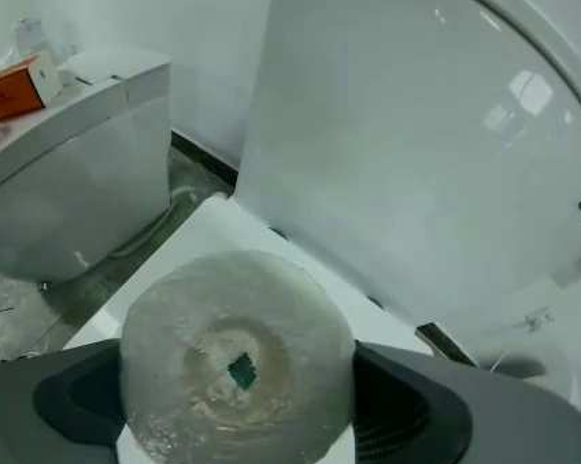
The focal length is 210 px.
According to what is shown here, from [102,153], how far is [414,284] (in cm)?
58.1

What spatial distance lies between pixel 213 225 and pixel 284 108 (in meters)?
0.147

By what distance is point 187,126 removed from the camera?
72.9 centimetres

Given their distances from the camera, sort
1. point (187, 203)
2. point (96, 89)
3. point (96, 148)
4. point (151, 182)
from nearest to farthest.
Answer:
point (96, 89) → point (96, 148) → point (151, 182) → point (187, 203)

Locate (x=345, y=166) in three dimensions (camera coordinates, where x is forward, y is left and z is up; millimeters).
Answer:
(191, -52, 60)

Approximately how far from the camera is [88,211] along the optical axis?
350 millimetres

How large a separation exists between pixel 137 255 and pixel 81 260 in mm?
189

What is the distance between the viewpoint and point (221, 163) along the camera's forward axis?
0.785 metres

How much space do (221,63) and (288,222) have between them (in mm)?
552

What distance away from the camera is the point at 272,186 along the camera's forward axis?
0.832 feet

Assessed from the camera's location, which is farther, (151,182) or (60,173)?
(151,182)

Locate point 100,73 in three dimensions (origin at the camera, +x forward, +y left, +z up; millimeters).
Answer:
(249, 360, 339)

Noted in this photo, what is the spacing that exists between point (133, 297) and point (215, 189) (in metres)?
0.697

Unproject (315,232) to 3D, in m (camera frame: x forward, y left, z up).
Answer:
(0.268, -0.032, 0.000)

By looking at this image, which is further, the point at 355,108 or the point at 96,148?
the point at 96,148

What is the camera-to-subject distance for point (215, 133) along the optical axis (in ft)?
2.275

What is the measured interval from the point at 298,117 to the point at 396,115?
8.3cm

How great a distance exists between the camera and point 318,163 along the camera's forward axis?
203mm

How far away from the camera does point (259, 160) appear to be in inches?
9.29

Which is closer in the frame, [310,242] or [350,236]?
[350,236]

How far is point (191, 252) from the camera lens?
0.687 ft

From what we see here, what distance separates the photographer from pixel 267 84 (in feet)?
0.551

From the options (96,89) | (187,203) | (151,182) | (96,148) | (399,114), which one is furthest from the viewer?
(187,203)
